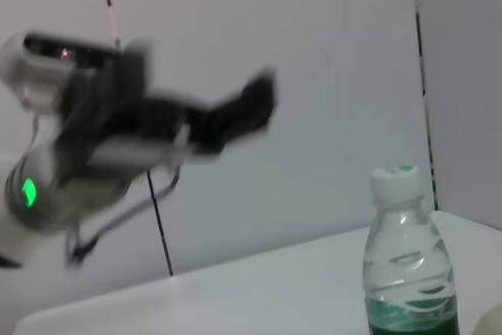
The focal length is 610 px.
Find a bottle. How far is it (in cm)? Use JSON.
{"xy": [410, 297], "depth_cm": 37.9}
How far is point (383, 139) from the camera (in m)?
0.910
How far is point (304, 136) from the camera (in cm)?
87.4
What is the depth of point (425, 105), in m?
0.913
